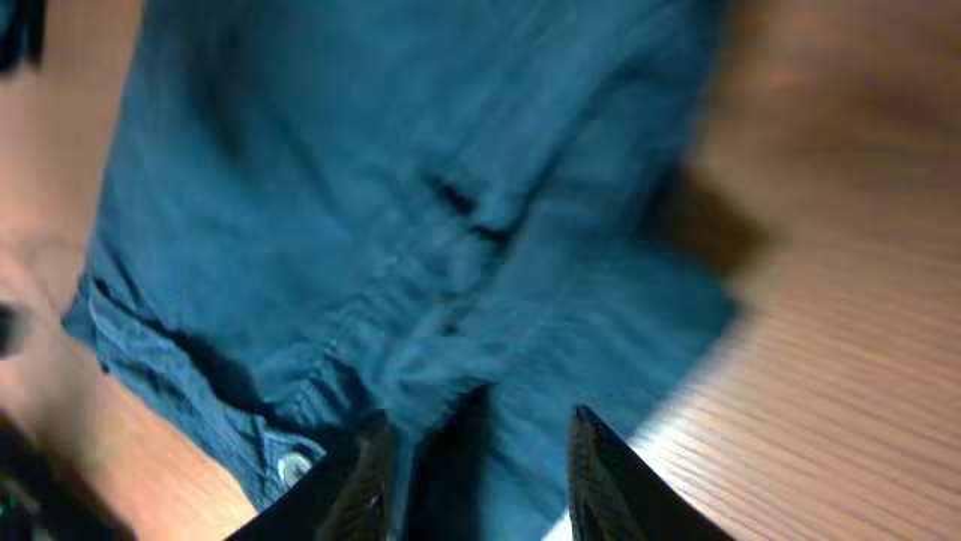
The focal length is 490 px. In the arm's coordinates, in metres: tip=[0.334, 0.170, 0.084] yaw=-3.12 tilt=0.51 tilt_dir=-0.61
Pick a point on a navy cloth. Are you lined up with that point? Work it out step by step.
Navy cloth: pixel (392, 164)
Spot straight below the gripper: (576, 338)
Error right in the picture ≈ -0.074 m
Error up in the picture ≈ 0.062 m
Picture right, in the arm's axes = (cos(yaw), sin(yaw)) = (cos(-3.12), sin(-3.12)) = (-1.000, -0.022)
Picture up, in the arm's axes = (-sin(yaw), cos(yaw)) = (0.022, -1.000)
Move = error right × picture right + error up × picture up = -0.074 × (-1.000, -0.022) + 0.062 × (0.022, -1.000) = (0.075, -0.060) m
Goal = tip + move = (0.334, 0.170) + (0.075, -0.060) = (0.409, 0.110) m
Length of the move = √(0.075² + (-0.060)²) = 0.096 m
Lined up (within 0.02 m)? 0.096 ≥ 0.02, so no
